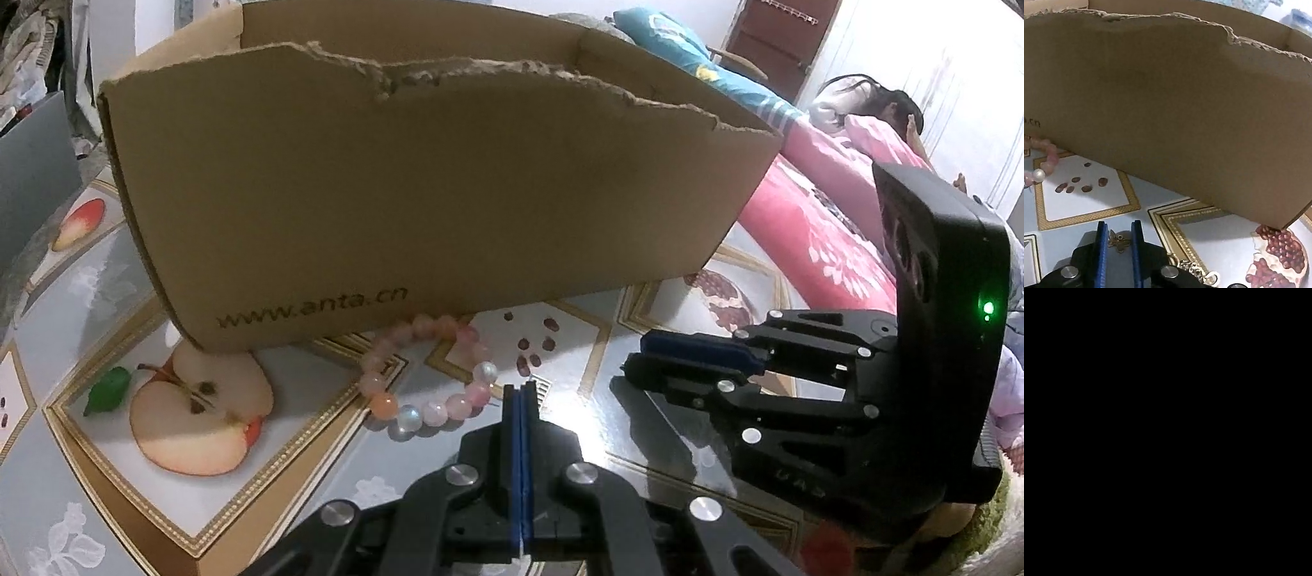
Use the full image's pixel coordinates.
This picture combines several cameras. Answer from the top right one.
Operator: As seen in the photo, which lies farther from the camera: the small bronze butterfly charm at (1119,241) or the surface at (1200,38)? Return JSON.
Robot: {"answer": "small bronze butterfly charm at (1119,241)"}
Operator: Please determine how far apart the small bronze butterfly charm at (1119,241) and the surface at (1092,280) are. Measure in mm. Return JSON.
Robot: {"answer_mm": 51}
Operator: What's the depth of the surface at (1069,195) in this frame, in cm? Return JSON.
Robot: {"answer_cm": 13.5}
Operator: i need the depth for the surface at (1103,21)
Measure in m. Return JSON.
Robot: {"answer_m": 0.090}
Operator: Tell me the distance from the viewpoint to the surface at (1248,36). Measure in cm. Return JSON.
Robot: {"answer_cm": 25.5}
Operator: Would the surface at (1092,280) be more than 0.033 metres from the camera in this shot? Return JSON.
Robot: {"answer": true}
